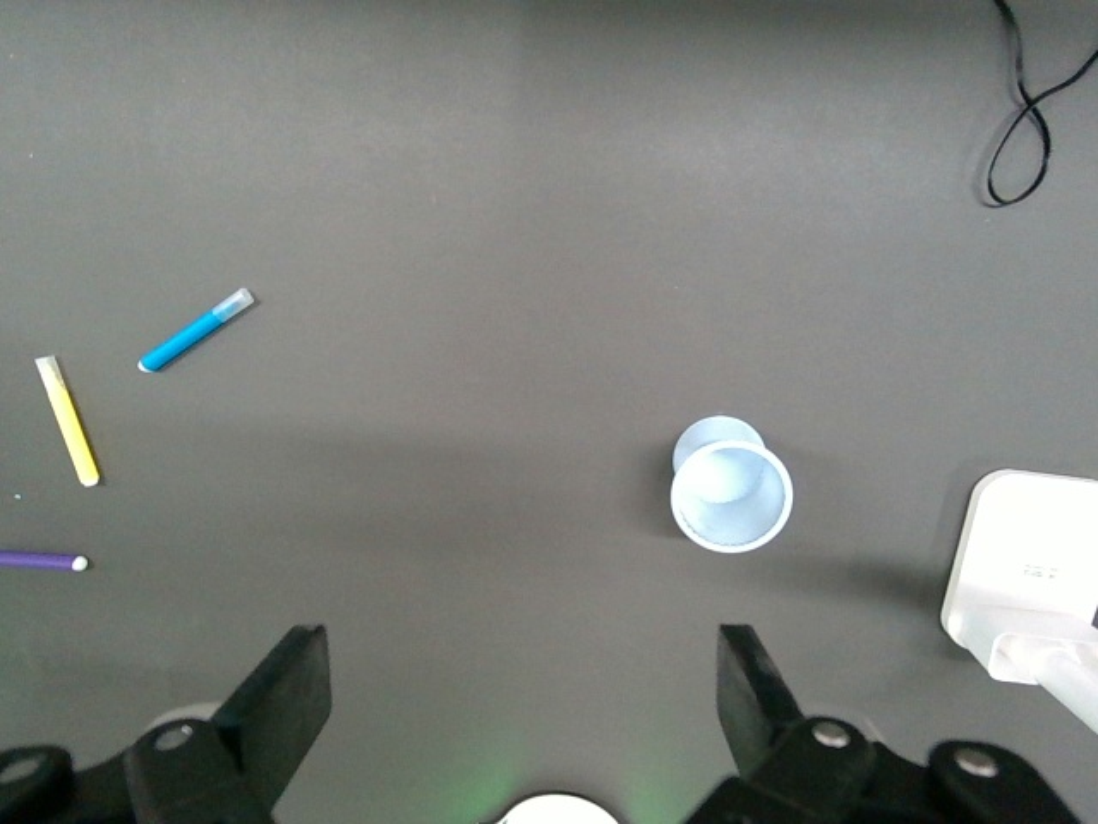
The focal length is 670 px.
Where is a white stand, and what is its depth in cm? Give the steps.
Position in the image: (1019, 608)
Edges: (1019, 471), (1019, 682)
Apparent size = 682 - 471 = 211 px
True size ~ 17.3 cm
Depth = focal length * true size / apparent size = 670 * 17.3 / 211 = 54.9 cm
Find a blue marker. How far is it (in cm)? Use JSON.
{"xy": [237, 301], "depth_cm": 60.4}
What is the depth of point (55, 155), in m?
0.595
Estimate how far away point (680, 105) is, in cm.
53.2
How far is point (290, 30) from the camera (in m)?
0.549
